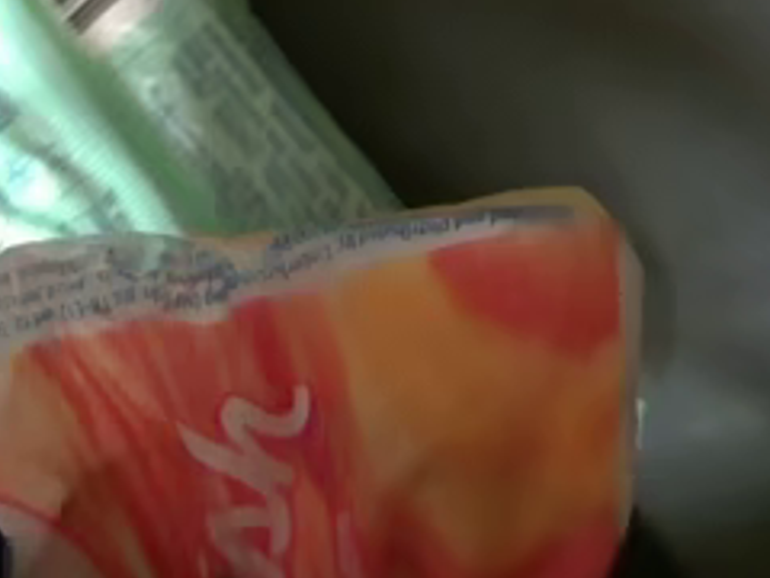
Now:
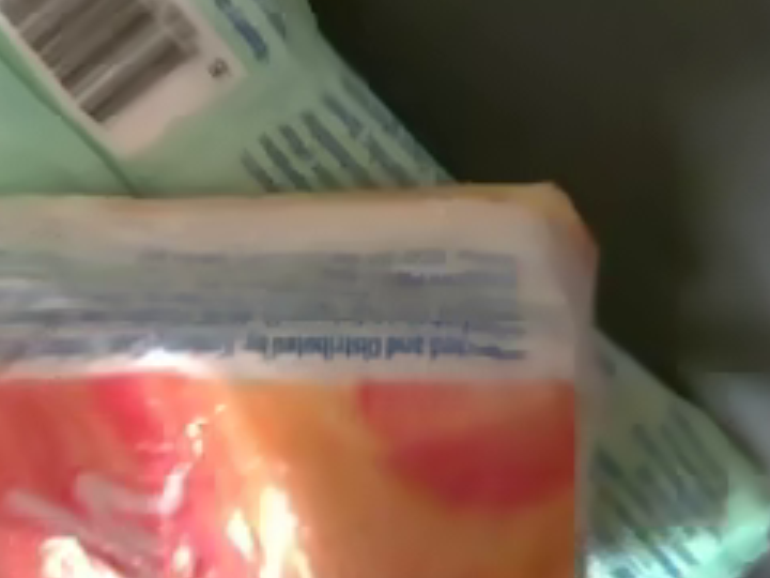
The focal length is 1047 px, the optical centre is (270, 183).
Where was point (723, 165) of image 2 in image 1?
[554, 110]
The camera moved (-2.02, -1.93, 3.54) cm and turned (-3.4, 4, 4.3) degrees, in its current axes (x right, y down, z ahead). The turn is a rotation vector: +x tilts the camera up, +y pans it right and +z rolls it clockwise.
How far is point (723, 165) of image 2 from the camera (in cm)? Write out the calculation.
Match in image 1: (554, 110)
Lens distortion: small
Corrected for the turn = (554, 110) rotated by (3.4, -4, -4.3) degrees = (470, 31)
Shift in x = 470 - 723 = -253 px
Pixels from centre = 470 - 270 = 200 px
Depth = (focal length × move right - pixels from centre × move ahead) / shift = (1047 × (-2.02) - 200 × 3.54) / (-253) = (-2114.94 - 708) / (-253) = -2822.94 / (-253) = 11.2 cm
